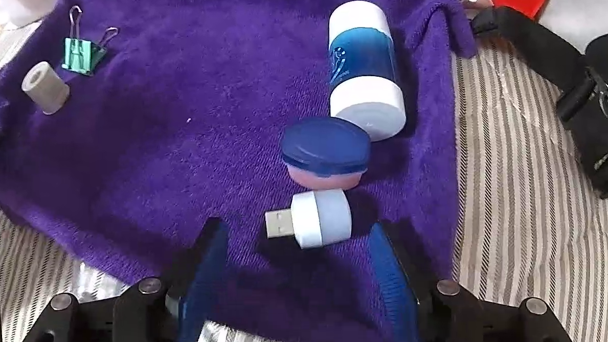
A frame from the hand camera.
Which image half, left or right, should the arm drop a lid in so it is on the other side from the part of the purple towel at (160, 142)?
Options: right | left
right

Which way must the camera pan, left or right, for the purple towel at (160, 142) to leave the frame without ever passing the middle?
Options: left | right
right

